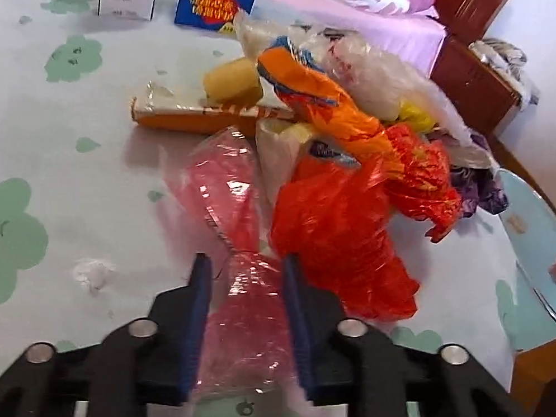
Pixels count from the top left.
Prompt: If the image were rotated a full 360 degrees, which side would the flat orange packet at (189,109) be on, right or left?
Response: left

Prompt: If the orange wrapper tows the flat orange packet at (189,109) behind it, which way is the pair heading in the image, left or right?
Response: right

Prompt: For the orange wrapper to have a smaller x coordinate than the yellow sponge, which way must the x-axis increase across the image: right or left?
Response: left

